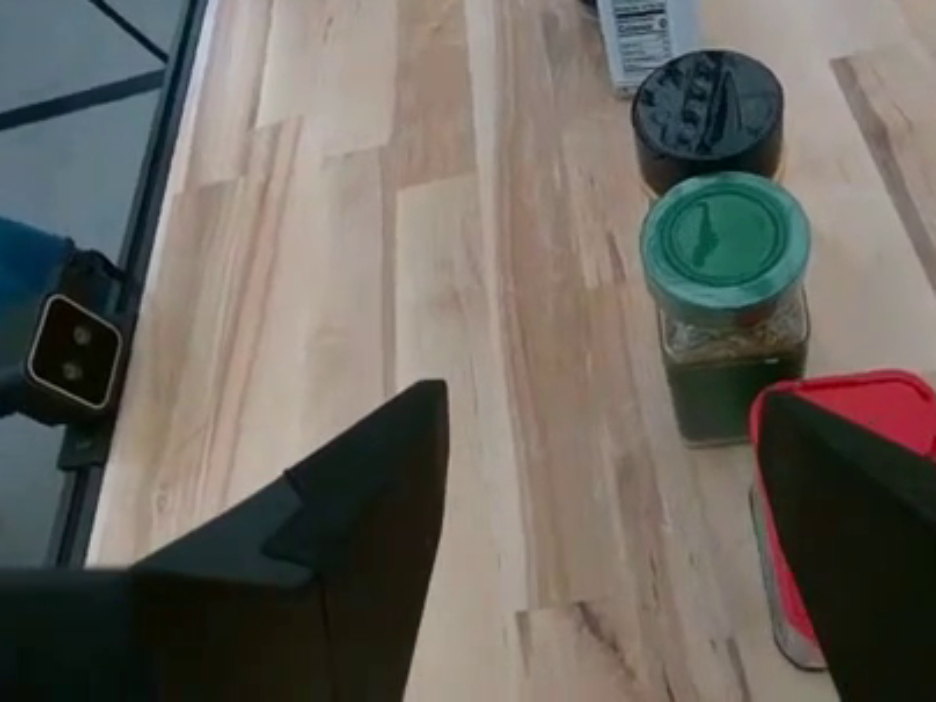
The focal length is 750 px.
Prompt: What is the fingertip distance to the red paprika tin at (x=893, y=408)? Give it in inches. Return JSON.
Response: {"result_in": 4.6}

